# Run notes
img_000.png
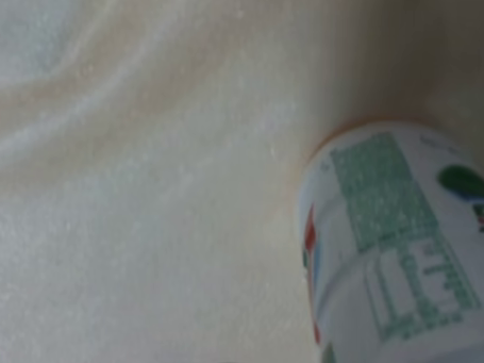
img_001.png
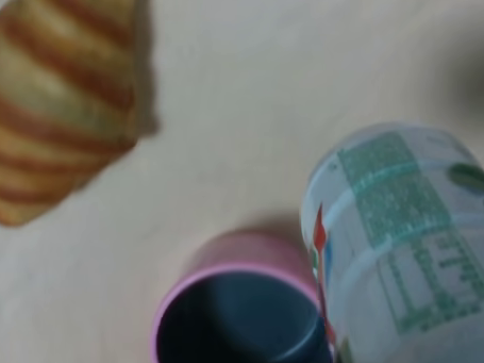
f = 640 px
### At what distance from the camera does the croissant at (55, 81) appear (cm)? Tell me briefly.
Looks like 26.5 centimeters.

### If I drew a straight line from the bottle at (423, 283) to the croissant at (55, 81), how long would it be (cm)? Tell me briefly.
19.6 centimeters

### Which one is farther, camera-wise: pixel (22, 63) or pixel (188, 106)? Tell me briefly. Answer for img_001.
Farther: pixel (188, 106)

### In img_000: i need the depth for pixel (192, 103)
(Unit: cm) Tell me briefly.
Somewhere near 16.6 centimeters.

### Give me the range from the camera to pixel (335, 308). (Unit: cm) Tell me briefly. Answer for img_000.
12.0 centimeters.

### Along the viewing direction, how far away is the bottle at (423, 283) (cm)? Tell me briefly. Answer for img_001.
11.2 centimeters.

